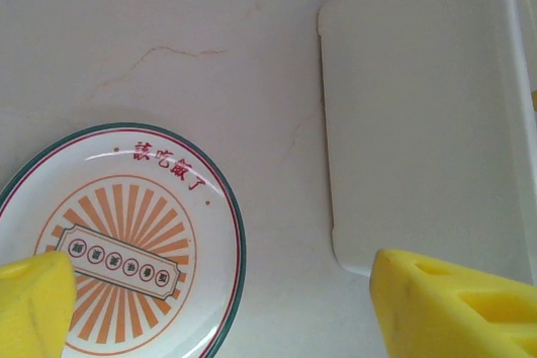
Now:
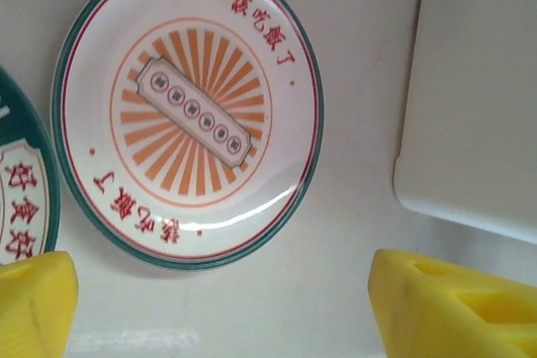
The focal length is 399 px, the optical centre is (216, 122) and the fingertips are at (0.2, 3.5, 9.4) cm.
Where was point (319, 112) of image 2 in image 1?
[237, 221]
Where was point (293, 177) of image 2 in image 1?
[227, 286]
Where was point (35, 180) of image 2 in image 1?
out of view
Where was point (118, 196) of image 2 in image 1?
out of view
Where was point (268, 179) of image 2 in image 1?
[203, 296]
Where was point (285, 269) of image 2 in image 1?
out of view
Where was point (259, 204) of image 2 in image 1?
[198, 323]
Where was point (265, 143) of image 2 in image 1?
[193, 264]
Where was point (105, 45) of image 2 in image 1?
[17, 236]
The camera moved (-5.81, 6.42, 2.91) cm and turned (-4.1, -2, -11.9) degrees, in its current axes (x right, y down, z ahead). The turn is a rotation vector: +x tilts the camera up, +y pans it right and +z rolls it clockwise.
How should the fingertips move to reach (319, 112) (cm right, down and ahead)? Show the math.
In image 1: (237, 221)
Lens distortion: small
With the camera's turn undone = (237, 221) rotated by (4.1, 2, 11.9) degrees = (233, 195)
Disparity in x = 233 − 319 = -86 px
Pixels from centre = 233 − 216 = 17 px
Depth = (focal length × move right − pixels from centre × move ahead) ÷ disparity = (399 × (-5.81) − 17 × 2.91) ÷ (-86) = (-2318.19 − 49.47) ÷ (-86) = -2367.66 ÷ (-86) = 27.5 cm
Right of the camera = (x − centre x) × depth ÷ focal length = (319 − 216) × 27.5 ÷ 399 = 7.1 cm
Down from the camera = (y − centre y) × depth ÷ focal length = (112 − 122) × 27.5 ÷ 399 = -0.7 cm
Offset = (right, down, depth) − fingertips = (7.1, -0.7, 27.5) − (0.2, 3.5, 9.4) = (6.9, -4.2, 18.1) cm
Between the fingers? no
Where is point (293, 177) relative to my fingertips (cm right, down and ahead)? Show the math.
In image 1: (227, 286)
Lens distortion: small
With the camera's turn undone = (227, 286) rotated by (4.1, 2, 11.9) degrees = (210, 254)
Disparity in x = 210 − 293 = -83 px
Pixels from centre = 210 − 216 = -6 px
Depth = (focal length × move right − pixels from centre × move ahead) ÷ disparity = (399 × (-5.81) − (-6) × 2.91) ÷ (-83) = (-2318.19 − (-17.46)) ÷ (-83) = -2300.73 ÷ (-83) = 27.7 cm
Right of the camera = (x − centre x) × depth ÷ focal length = (293 − 216) × 27.7 ÷ 399 = 5.3 cm
Down from the camera = (y − centre y) × depth ÷ focal length = (177 − 122) × 27.7 ÷ 399 = 3.8 cm
Offset = (right, down, depth) − fingertips = (5.3, 3.8, 27.7) − (0.2, 3.5, 9.4) = (5.1, 0.3, 18.3) cm
Between the fingers? no
